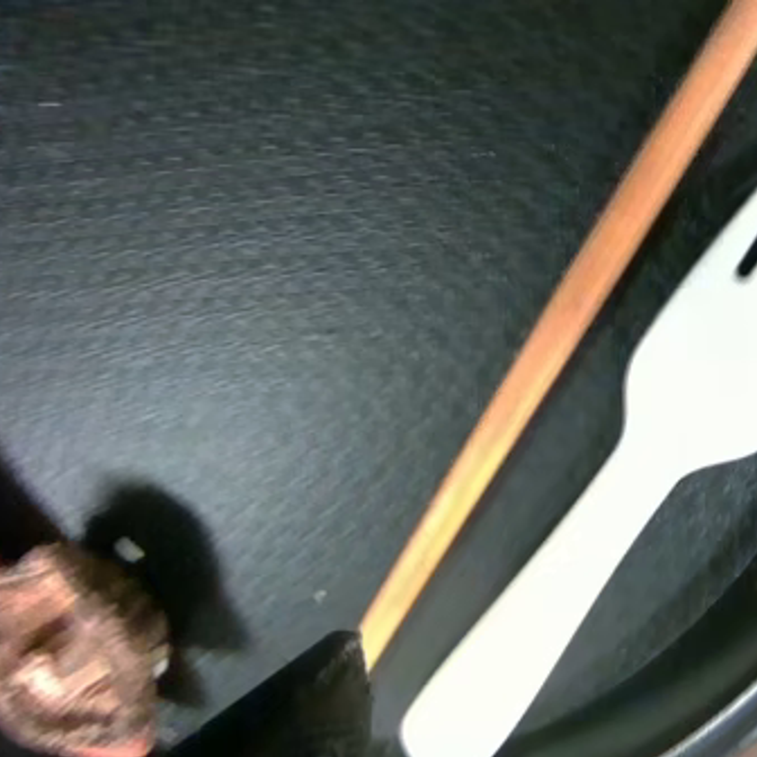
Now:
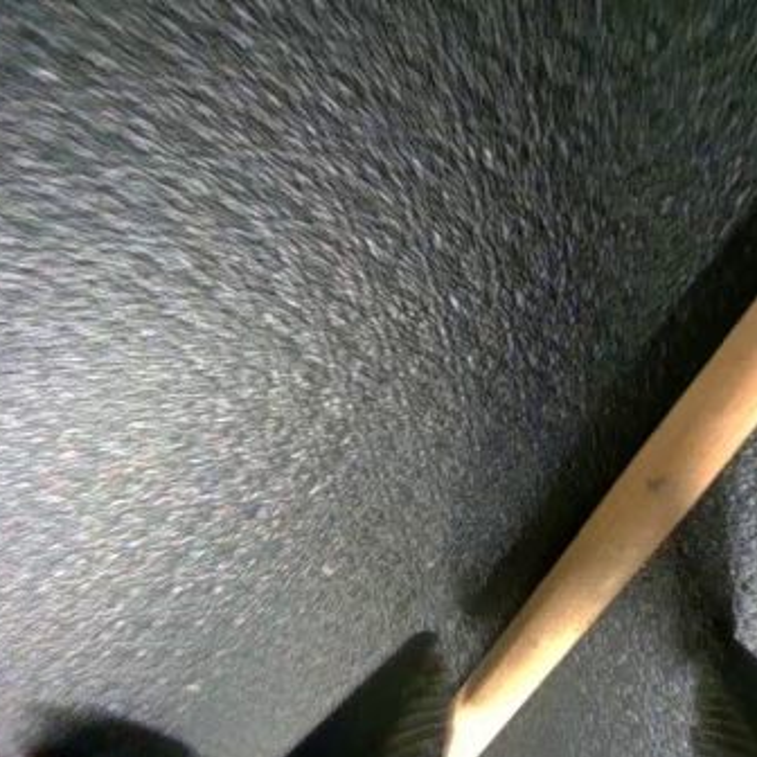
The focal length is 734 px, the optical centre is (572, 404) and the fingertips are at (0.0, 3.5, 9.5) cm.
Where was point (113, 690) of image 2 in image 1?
[185, 472]
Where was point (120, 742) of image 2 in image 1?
[161, 517]
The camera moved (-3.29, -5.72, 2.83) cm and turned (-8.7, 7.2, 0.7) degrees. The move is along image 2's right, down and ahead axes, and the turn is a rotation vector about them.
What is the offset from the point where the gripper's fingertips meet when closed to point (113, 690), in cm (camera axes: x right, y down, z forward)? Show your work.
In image 1: (185, 472)
Lens distortion: small
With the camera's turn undone = (185, 472) rotated by (8.7, -7.2, -0.7) degrees = (60, 367)
Shift in y = 367 − 690 = -323 px
Pixels from centre = 367 − 404 = -37 px
Depth = (focal length × move down − pixels from centre × move ahead) ÷ shift = (734 × (-5.72) − (-37) × 2.83) ÷ (-323) = (-4198.48 − (-104.71)) ÷ (-323) = -4093.77 ÷ (-323) = 12.7 cm
Right of the camera = (x − centre x) × depth ÷ focal length = (113 − 572) × 12.7 ÷ 734 = -7.9 cm
Down from the camera = (y − centre y) × depth ÷ focal length = (690 − 404) × 12.7 ÷ 734 = 4.9 cm
Offset = (right, down, depth) − fingertips = (-7.9, 4.9, 12.7) − (0.0, 3.5, 9.5) = (-7.9, 1.4, 3.2) cm
Between the fingers? no
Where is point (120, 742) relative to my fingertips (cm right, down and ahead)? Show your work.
In image 1: (161, 517)
Lens distortion: small
With the camera's turn undone = (161, 517) rotated by (8.7, -7.2, -0.7) degrees = (37, 415)
Shift in y = 415 − 742 = -327 px
Pixels from centre = 415 − 404 = 11 px
Depth = (focal length × move down − pixels from centre × move ahead) ÷ shift = (734 × (-5.72) − 11 × 2.83) ÷ (-327) = (-4198.48 − 31.13) ÷ (-327) = -4229.61 ÷ (-327) = 12.9 cm
Right of the camera ≈ -8.1 cm
Down from the camera ≈ 6.0 cm
Offset = (right, down, depth) − fingertips = (-8.1, 6.0, 12.9) − (0.0, 3.5, 9.5) = (-8.1, 2.5, 3.4) cm
Between the fingers? no
